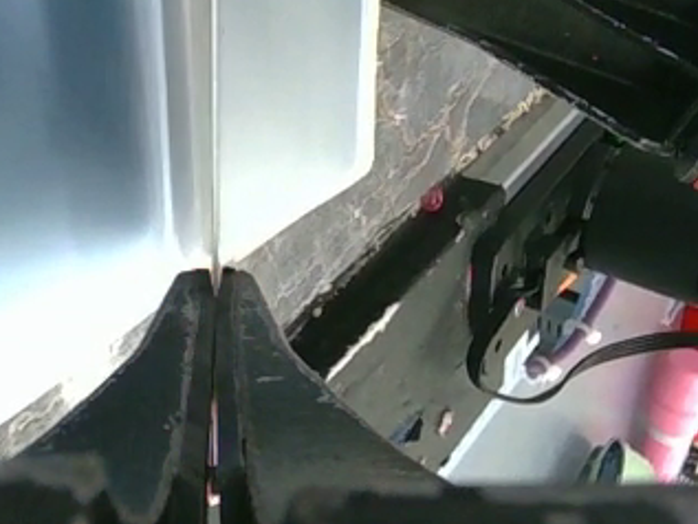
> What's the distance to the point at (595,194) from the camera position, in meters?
Approximately 0.421 m.
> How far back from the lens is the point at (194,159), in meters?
Its depth is about 0.197 m.
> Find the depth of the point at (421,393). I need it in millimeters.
Roughly 370 mm from the viewpoint.
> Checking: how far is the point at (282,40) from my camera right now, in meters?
It's about 0.207 m away.
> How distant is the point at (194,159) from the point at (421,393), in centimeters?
It's about 19.5 cm.
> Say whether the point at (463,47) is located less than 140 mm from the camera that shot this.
no
